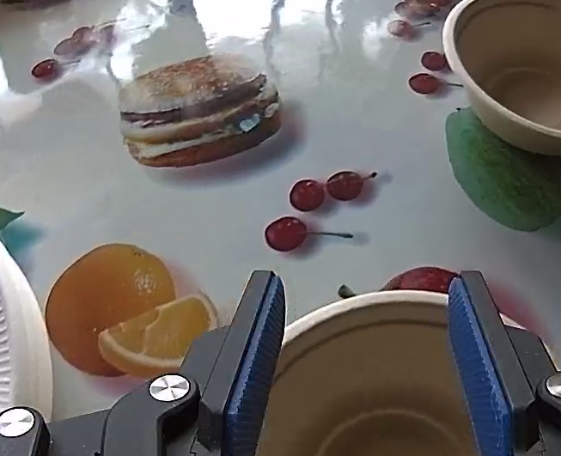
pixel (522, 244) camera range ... 26 centimetres
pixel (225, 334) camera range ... 10 centimetres
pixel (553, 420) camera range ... 7 centimetres
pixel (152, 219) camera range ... 26 centimetres
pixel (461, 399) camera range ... 19 centimetres
